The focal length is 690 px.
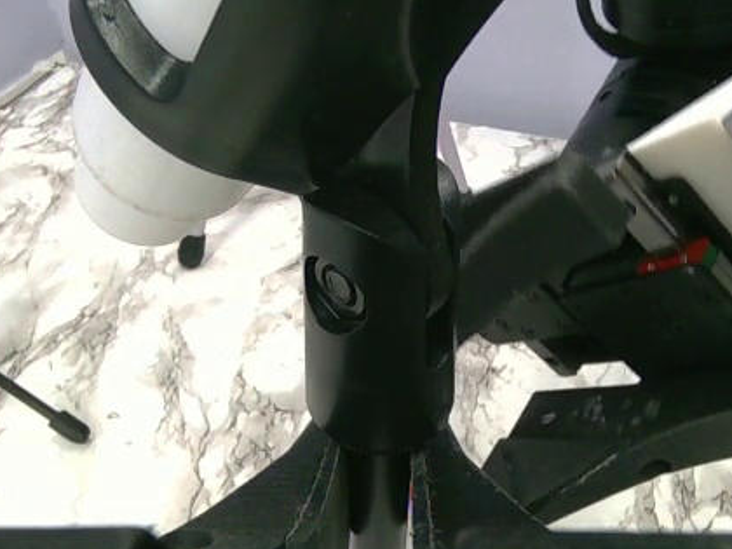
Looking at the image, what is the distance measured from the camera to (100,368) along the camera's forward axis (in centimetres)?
45.6

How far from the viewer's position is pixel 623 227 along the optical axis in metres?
0.149

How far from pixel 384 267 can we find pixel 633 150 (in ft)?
0.324

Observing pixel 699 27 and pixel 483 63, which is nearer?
pixel 699 27

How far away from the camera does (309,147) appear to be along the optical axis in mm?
85

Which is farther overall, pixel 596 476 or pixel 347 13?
pixel 596 476

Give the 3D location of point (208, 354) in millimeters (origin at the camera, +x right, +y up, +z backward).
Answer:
(-106, -55, -469)

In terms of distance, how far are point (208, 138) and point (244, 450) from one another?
35.1 cm

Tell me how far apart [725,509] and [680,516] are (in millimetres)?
30

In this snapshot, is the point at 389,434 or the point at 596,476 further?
the point at 596,476

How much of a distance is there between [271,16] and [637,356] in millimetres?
161

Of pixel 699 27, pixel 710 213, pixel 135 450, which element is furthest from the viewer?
pixel 135 450

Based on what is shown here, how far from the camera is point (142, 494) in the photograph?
1.260 ft

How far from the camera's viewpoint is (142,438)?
16.31 inches

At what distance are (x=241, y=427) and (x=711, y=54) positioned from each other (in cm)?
32.7

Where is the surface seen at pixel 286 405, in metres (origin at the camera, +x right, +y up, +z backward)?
(-0.050, -0.084, -0.437)

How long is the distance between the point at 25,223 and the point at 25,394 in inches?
8.81

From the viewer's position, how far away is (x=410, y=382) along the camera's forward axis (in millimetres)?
102

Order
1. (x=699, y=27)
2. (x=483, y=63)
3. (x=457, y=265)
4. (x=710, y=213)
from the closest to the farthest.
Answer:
(x=457, y=265) < (x=710, y=213) < (x=699, y=27) < (x=483, y=63)

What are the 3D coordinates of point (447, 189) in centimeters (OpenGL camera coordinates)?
(1.1, 1.2, -9.6)

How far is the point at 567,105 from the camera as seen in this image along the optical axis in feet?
2.413

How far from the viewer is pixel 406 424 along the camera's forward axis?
0.106 metres

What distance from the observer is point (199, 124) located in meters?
0.085
